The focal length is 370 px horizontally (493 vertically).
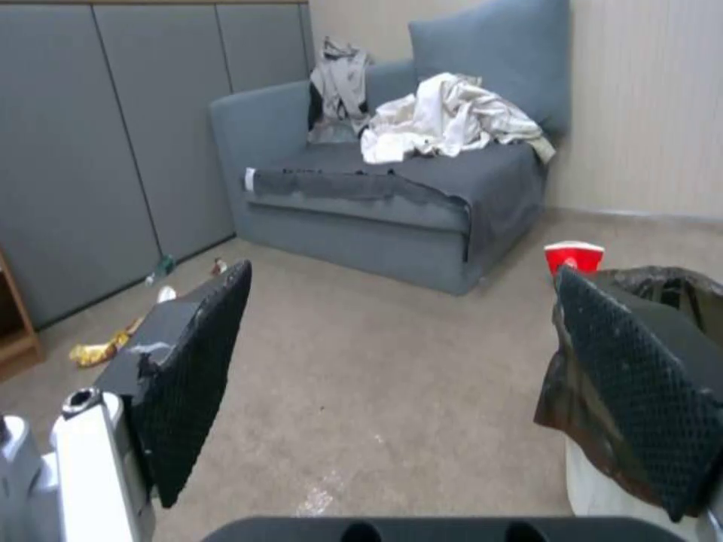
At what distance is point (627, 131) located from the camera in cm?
141.1

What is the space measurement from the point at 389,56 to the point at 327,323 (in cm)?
126.8

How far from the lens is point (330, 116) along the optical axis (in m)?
2.013

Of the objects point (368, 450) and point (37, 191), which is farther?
point (37, 191)

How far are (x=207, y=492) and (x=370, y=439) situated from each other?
0.319m

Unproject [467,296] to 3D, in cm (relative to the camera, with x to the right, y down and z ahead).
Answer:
(32.9, 4.6, 117.1)

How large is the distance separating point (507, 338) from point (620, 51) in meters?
1.011

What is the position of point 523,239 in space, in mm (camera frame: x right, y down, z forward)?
(626, -113, 1444)

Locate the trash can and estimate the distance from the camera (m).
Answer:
(678,290), 0.560 m

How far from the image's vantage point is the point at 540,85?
55.75 inches

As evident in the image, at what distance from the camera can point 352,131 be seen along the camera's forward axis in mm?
1948

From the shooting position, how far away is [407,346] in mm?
1002

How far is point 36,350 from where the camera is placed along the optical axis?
126.1 centimetres

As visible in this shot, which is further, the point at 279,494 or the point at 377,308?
the point at 377,308

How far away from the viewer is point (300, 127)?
202.6 cm

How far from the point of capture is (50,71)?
53.78 inches

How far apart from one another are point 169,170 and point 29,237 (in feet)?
1.811

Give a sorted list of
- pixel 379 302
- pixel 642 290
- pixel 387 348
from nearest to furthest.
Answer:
pixel 642 290, pixel 387 348, pixel 379 302
